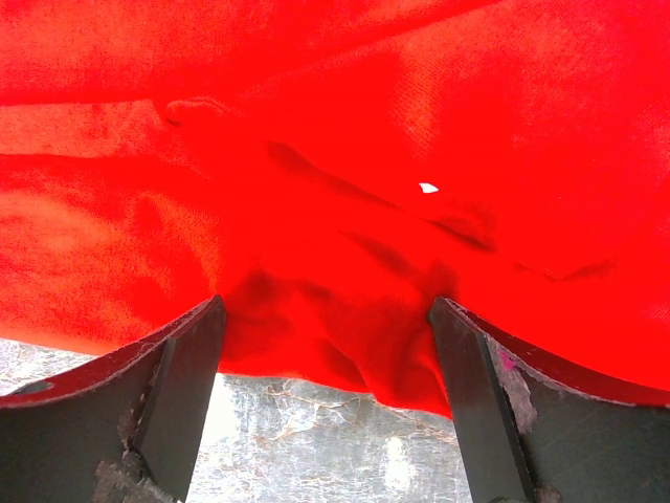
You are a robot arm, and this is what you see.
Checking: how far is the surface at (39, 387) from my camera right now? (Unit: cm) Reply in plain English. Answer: The estimated depth of the surface at (39, 387) from the camera is 7.6 centimetres.
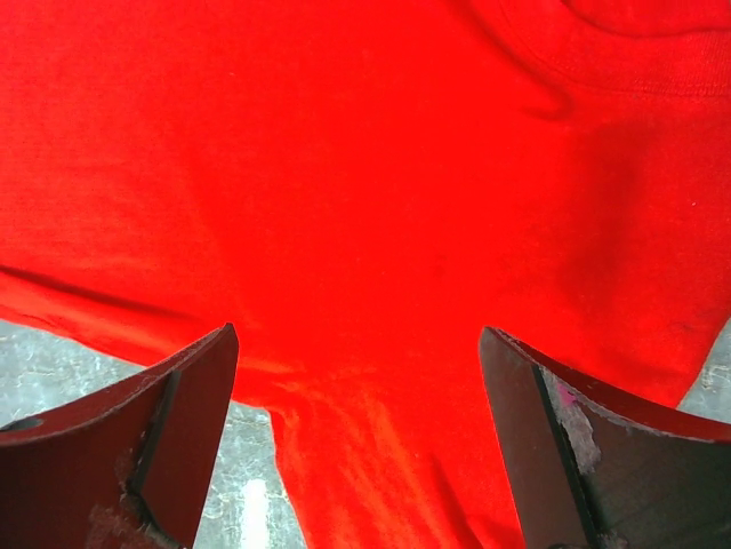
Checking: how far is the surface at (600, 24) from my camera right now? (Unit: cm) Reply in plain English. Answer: The estimated depth of the surface at (600, 24) from the camera is 17.9 centimetres.
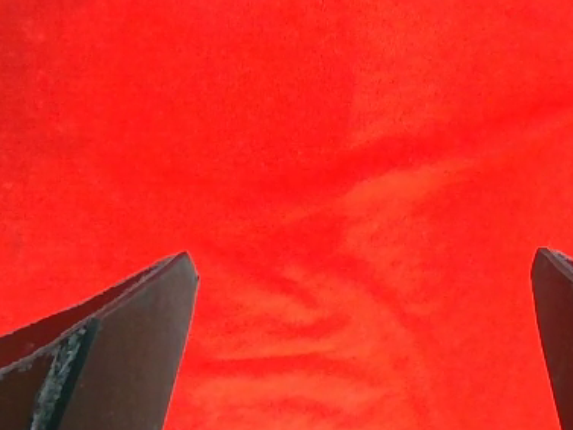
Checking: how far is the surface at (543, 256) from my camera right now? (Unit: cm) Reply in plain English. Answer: The estimated depth of the surface at (543, 256) from the camera is 13.3 centimetres.
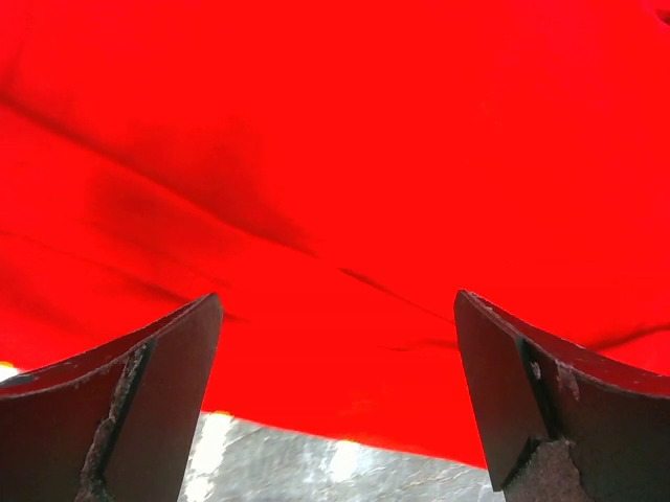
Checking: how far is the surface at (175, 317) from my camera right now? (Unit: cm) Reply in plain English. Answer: The estimated depth of the surface at (175, 317) from the camera is 11.6 centimetres.
